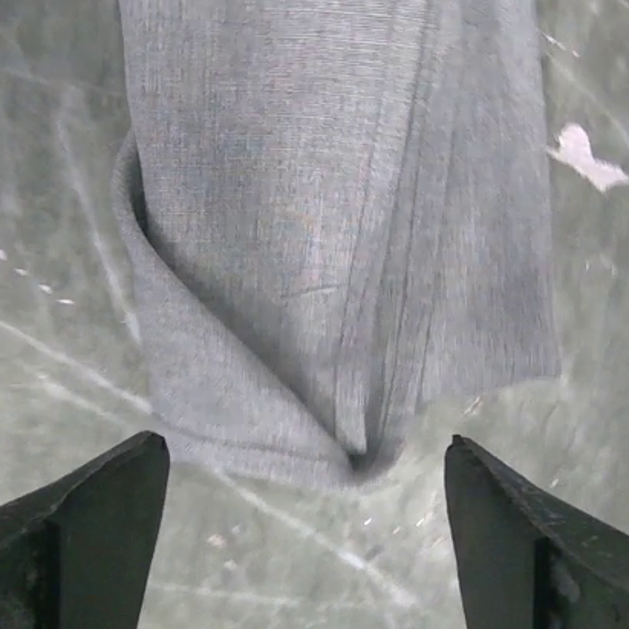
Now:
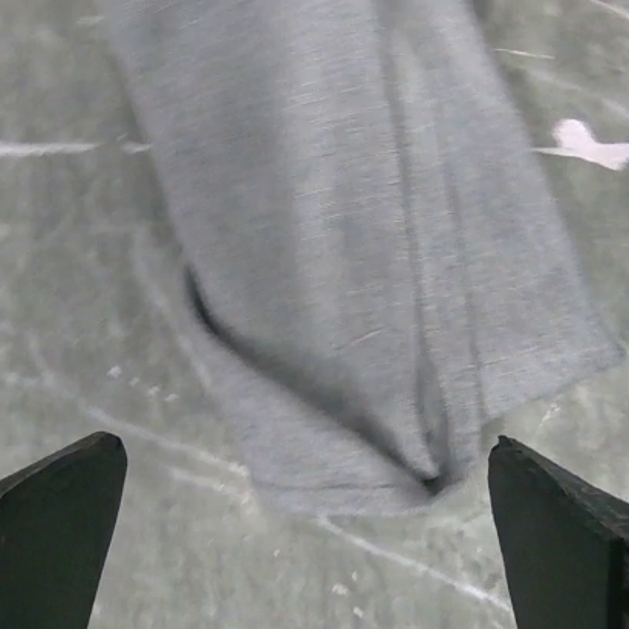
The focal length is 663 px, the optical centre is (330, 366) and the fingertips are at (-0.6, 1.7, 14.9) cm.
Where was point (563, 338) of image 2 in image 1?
[515, 343]
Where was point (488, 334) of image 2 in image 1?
[445, 320]
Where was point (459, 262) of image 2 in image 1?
[437, 239]
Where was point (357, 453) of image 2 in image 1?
[296, 418]
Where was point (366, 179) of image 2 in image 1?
[367, 122]
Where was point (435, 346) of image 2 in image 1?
[388, 318]
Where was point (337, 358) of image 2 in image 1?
[282, 307]
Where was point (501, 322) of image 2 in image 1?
[460, 311]
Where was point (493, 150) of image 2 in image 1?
[509, 137]
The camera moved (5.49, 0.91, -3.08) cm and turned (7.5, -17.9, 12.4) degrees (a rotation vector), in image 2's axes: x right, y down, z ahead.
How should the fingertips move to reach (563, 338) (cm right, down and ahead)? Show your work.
Same point in image 1: (515, 343)
Lens distortion: small
Without the rotation = (515, 343) rotated by (-7.5, 17.9, -12.4) degrees = (766, 363)
Disparity in x = 766 − 563 = 203 px
Pixels from centre = 766 − 330 = 436 px
Depth = (focal length × move right − pixels from centre × move ahead) ÷ disparity = (663 × 5.49 − 436 × (-3.08)) ÷ 203 = (3639.87 − (-1342.88)) ÷ 203 = 4982.75 ÷ 203 = 24.5 cm
Right of the camera = (x − centre x) × depth ÷ focal length = (563 − 330) × 24.5 ÷ 663 = 8.6 cm
Down from the camera = (y − centre y) × depth ÷ focal length = (338 − 366) × 24.5 ÷ 663 = -1.0 cm
From the fingertips = (right, down, depth) − fingertips = (8.6, -1.0, 24.5) − (-0.6, 1.7, 14.9) = (9.2, -2.7, 9.6) cm
Would closing now pinch that exact spot? no
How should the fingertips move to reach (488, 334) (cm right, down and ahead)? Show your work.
Same point in image 1: (445, 320)
Lens distortion: small
Without the rotation = (445, 320) rotated by (-7.5, 17.9, -12.4) degrees = (672, 356)
Disparity in x = 672 − 488 = 184 px
Pixels from centre = 672 − 330 = 342 px
Depth = (focal length × move right − pixels from centre × move ahead) ÷ disparity = (663 × 5.49 − 342 × (-3.08)) ÷ 184 = (3639.87 − (-1053.36)) ÷ 184 = 4693.23 ÷ 184 = 25.5 cm
Right of the camera = (x − centre x) × depth ÷ focal length = (488 − 330) × 25.5 ÷ 663 = 6.1 cm
Down from the camera = (y − centre y) × depth ÷ focal length = (334 − 366) × 25.5 ÷ 663 = -1.2 cm
From the fingertips = (right, down, depth) − fingertips = (6.1, -1.2, 25.5) − (-0.6, 1.7, 14.9) = (6.7, -2.9, 10.6) cm
Would closing now pinch that exact spot? no
